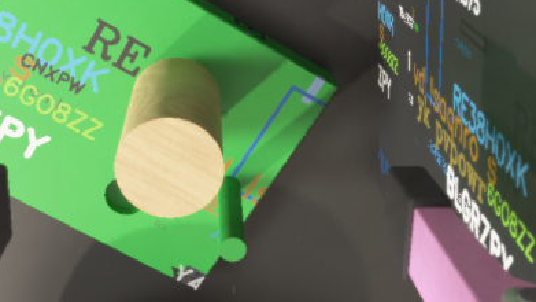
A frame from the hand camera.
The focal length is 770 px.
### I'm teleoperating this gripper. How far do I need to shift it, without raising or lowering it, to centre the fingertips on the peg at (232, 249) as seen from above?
50 mm

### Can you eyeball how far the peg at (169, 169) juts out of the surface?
49 mm

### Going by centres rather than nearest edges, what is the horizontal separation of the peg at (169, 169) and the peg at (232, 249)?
34 mm

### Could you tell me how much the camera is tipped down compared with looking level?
65°

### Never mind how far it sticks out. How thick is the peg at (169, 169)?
28 mm

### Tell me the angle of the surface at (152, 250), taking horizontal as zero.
0°

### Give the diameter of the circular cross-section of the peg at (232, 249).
8 mm

